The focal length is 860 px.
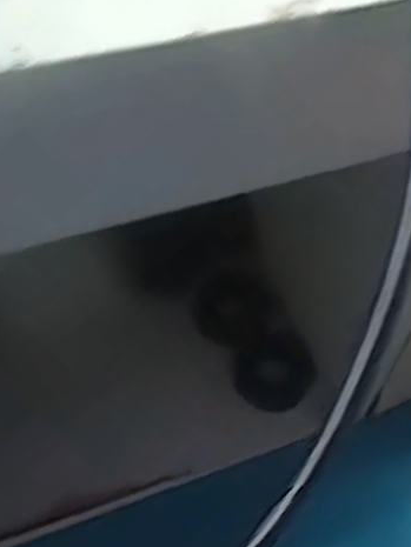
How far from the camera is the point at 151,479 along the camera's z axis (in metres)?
0.409

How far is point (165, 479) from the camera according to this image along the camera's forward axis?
0.411 m

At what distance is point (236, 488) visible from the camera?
16.43 inches

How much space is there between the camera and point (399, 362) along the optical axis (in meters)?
0.402

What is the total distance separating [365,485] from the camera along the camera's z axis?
16.72 inches

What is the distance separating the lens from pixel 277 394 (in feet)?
1.444

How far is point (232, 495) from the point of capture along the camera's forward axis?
1.360 ft

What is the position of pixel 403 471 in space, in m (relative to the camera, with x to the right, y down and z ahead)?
(0.099, 0.098, 0.432)

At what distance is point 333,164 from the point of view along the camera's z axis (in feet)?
0.792

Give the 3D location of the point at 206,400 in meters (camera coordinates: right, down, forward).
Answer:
(0.001, 0.063, 0.433)

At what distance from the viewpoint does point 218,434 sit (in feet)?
1.406
